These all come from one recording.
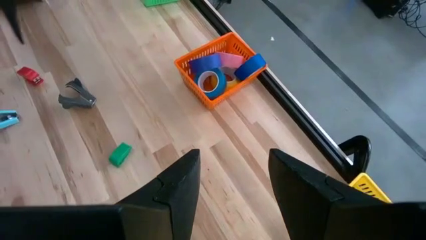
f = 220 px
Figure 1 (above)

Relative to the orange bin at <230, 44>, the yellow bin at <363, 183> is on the right in the image.
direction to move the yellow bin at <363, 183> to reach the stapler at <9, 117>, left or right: left
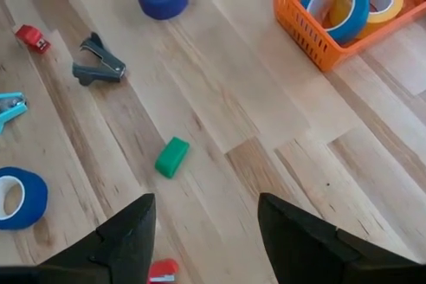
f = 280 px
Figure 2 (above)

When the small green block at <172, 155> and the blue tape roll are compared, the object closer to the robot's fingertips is the small green block.
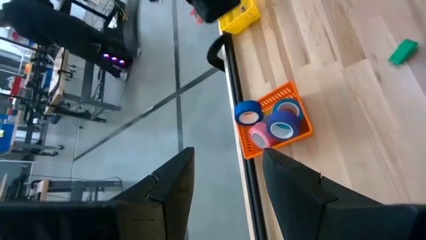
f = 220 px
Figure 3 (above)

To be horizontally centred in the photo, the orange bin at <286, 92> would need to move left.
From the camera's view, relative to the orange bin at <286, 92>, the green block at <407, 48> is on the right.
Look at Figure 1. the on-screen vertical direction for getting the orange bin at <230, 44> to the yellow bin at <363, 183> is down
